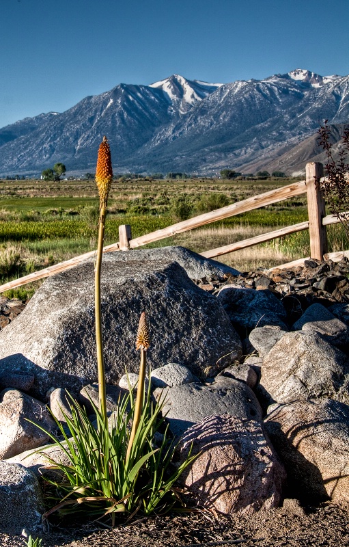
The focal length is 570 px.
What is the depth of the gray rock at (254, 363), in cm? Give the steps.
Edge pixels: (244, 362), (262, 362)
True size: about 15.9 cm
Size in pixels = 262 - 244 = 18 px
Depth = focal length * true size / size in pixels = 570 * 15.9 / 18 = 503.5 cm
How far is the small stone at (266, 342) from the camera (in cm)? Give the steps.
Edge pixels: (283, 330), (259, 356)
True size: about 31.6 cm
Size in pixels = sqrt((283 - 259)^2 + (356 - 330)^2) = 35 px
Depth = focal length * true size / size in pixels = 570 * 31.6 / 35 = 514.6 cm
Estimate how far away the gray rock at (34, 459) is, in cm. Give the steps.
Edge pixels: (4, 460), (67, 447)
True size: about 36.9 cm
Size in pixels = sqrt((67 - 4)^2 + (460 - 447)^2) = 64 px
Depth = focal length * true size / size in pixels = 570 * 36.9 / 64 = 328.6 cm
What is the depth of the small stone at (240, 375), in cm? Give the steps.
Edge pixels: (222, 370), (256, 384)
True size: about 29.1 cm
Size in pixels = sqrt((256 - 222)^2 + (384 - 370)^2) = 37 px
Depth = focal length * true size / size in pixels = 570 * 29.1 / 37 = 448.3 cm
